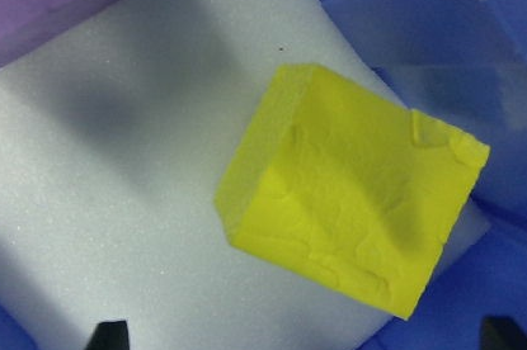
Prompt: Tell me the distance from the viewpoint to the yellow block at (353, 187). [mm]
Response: approx. 172 millimeters

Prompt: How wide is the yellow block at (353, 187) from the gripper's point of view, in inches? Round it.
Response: approx. 3 inches

